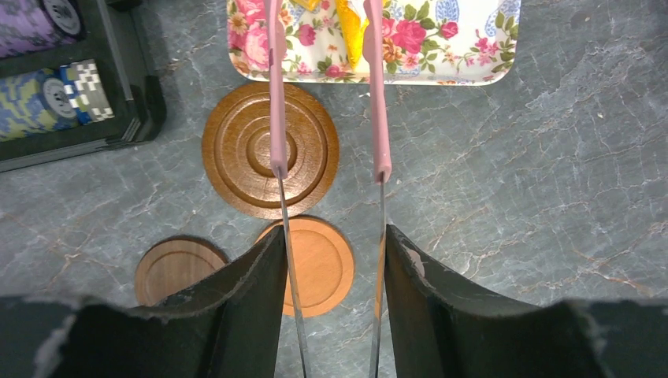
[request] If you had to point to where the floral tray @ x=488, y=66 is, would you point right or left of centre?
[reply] right
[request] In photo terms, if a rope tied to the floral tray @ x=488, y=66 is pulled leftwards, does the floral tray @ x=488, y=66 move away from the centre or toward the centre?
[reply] toward the centre
